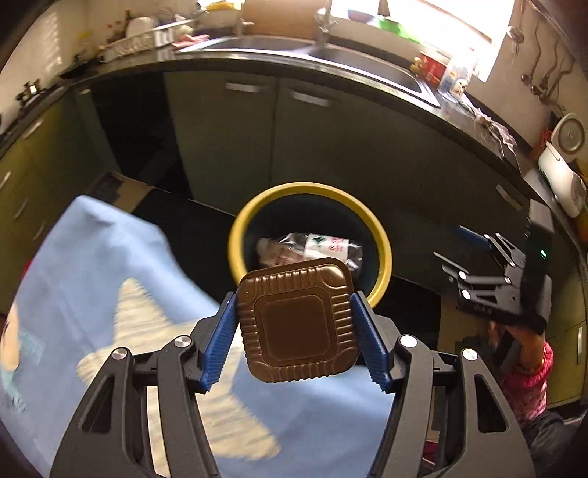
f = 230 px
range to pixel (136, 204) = 109 centimetres.
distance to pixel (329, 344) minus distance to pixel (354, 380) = -15 centimetres.
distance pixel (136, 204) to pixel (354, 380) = 136 centimetres.
